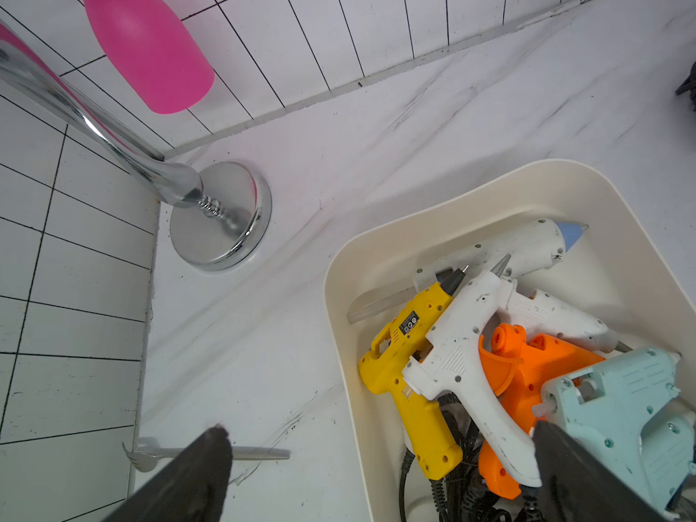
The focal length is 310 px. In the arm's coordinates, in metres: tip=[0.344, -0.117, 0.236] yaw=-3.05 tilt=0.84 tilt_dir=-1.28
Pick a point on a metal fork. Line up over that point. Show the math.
Metal fork: at (260, 453)
Spot straight below the gripper: (416, 403)
Error right in the image ≈ -0.170 m
Error up in the image ≈ -0.050 m
Image right, in the arm's axes = (cos(yaw), sin(yaw)) = (cos(-3.05), sin(-3.05)) = (-0.996, -0.091)
Image up, in the arm's axes = (-sin(yaw), cos(yaw)) = (0.091, -0.996)
Move = error right × image right + error up × image up = -0.170 × (-0.996, -0.091) + (-0.050) × (0.091, -0.996) = (0.165, 0.065) m
Target = tip + move = (0.344, -0.117) + (0.165, 0.065) = (0.509, -0.052) m
Length of the move = √(0.165² + 0.065²) = 0.177 m
Lined up to begin with (within 0.02 m)? 0.177 ≥ 0.02, so no
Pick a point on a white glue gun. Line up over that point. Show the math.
White glue gun: at (467, 362)
Spot straight below the gripper: (416, 403)
Error right in the image ≈ 0.039 m
Error up in the image ≈ 0.027 m
Image right, in the arm's axes = (cos(yaw), sin(yaw)) = (cos(-3.05), sin(-3.05)) = (-0.996, -0.091)
Image up, in the arm's axes = (-sin(yaw), cos(yaw)) = (0.091, -0.996)
Move = error right × image right + error up × image up = 0.039 × (-0.996, -0.091) + 0.027 × (0.091, -0.996) = (-0.036, -0.030) m
Target = tip + move = (0.344, -0.117) + (-0.036, -0.030) = (0.308, -0.147) m
Length of the move = √((-0.036)² + (-0.030)²) = 0.047 m
Lined up to begin with (within 0.02 m)? 0.047 ≥ 0.02, so no
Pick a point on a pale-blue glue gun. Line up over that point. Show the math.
Pale-blue glue gun: at (625, 407)
Spot straight below the gripper: (416, 403)
Error right in the image ≈ 0.134 m
Error up in the image ≈ 0.001 m
Image right, in the arm's axes = (cos(yaw), sin(yaw)) = (cos(-3.05), sin(-3.05)) = (-0.996, -0.091)
Image up, in the arm's axes = (-sin(yaw), cos(yaw)) = (0.091, -0.996)
Move = error right × image right + error up × image up = 0.134 × (-0.996, -0.091) + 0.001 × (0.091, -0.996) = (-0.133, -0.013) m
Target = tip + move = (0.344, -0.117) + (-0.133, -0.013) = (0.211, -0.130) m
Length of the move = √((-0.133)² + (-0.013)²) = 0.134 m
Lined up to begin with (within 0.02 m)? 0.134 ≥ 0.02, so no
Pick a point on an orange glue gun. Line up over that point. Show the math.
Orange glue gun: at (533, 362)
Spot straight below the gripper: (416, 403)
Error right in the image ≈ 0.087 m
Error up in the image ≈ 0.027 m
Image right, in the arm's axes = (cos(yaw), sin(yaw)) = (cos(-3.05), sin(-3.05)) = (-0.996, -0.091)
Image up, in the arm's axes = (-sin(yaw), cos(yaw)) = (0.091, -0.996)
Move = error right × image right + error up × image up = 0.087 × (-0.996, -0.091) + 0.027 × (0.091, -0.996) = (-0.084, -0.035) m
Target = tip + move = (0.344, -0.117) + (-0.084, -0.035) = (0.260, -0.152) m
Length of the move = √((-0.084)² + (-0.035)²) = 0.091 m
Lined up to begin with (within 0.02 m)? 0.091 ≥ 0.02, so no
